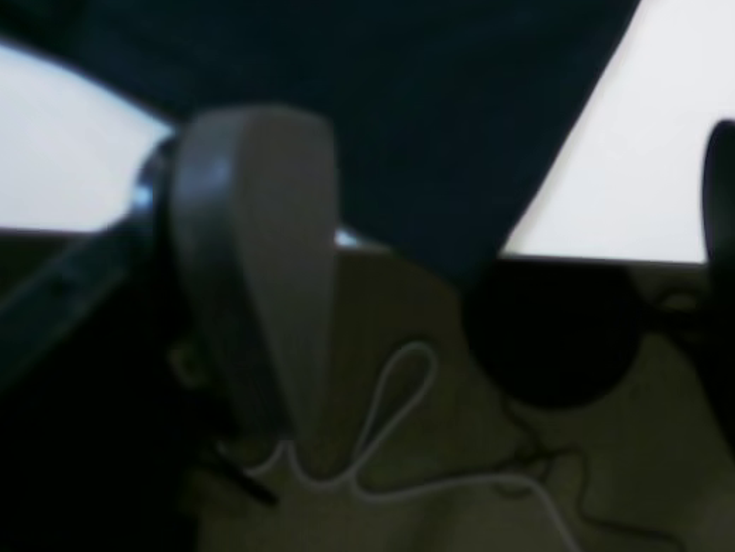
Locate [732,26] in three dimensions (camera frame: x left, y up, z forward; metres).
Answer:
(-0.109, 0.075, 0.213)

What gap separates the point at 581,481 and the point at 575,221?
816mm

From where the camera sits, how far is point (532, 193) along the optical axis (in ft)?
0.679

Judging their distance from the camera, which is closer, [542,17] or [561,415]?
[542,17]

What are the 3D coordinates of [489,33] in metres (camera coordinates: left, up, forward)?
(-0.034, 0.067, 0.209)

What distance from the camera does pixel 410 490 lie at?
0.946 m

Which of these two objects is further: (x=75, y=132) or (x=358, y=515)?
(x=358, y=515)

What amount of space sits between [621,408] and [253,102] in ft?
2.815

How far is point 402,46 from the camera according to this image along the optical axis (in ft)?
0.686

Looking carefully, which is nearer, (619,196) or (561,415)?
(619,196)

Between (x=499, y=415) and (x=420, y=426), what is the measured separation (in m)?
0.098

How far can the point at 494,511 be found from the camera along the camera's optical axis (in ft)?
3.101

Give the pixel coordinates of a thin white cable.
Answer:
[458,481]

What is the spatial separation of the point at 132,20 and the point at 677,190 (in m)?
0.153

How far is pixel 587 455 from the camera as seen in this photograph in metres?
0.953

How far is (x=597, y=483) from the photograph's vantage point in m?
0.951

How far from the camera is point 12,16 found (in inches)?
8.08

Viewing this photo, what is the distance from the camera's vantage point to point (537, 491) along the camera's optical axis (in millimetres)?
949
